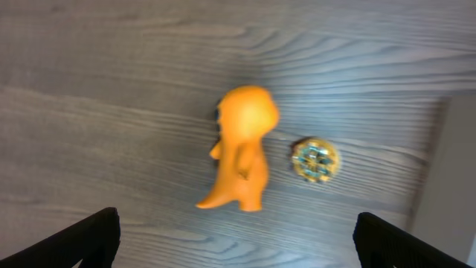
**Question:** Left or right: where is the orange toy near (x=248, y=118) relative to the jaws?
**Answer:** It's right for the orange toy near (x=248, y=118).

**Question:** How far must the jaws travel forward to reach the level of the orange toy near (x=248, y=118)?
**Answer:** 16.5 cm more.

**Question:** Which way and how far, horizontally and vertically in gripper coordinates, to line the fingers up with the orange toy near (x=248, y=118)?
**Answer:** You'd move 1.1 cm to the right and 2.5 cm down.

